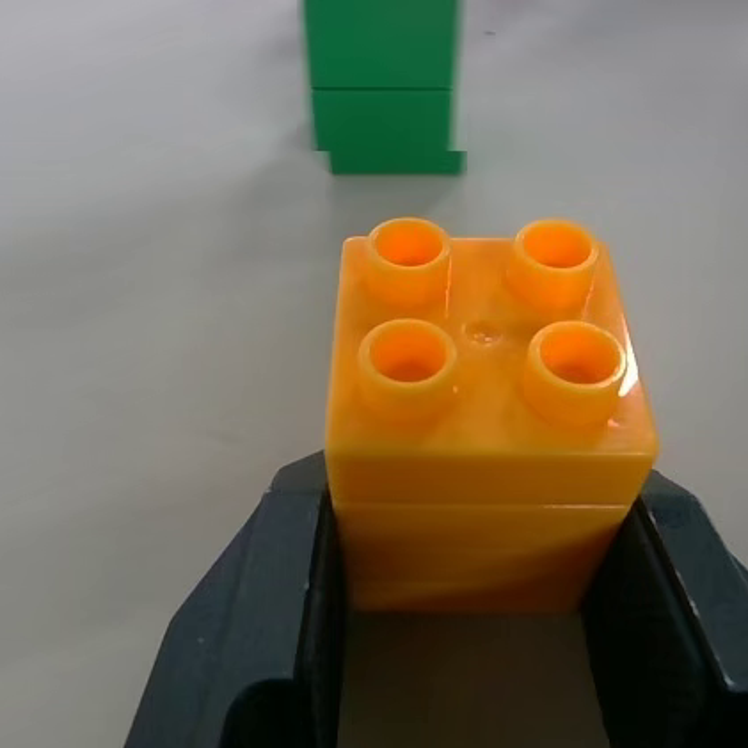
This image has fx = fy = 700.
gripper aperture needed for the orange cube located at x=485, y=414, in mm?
about 33 mm
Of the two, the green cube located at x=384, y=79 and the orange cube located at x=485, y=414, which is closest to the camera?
the orange cube
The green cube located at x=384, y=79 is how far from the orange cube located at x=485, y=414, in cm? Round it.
about 10 cm
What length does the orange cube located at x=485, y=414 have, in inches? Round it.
about 2 in
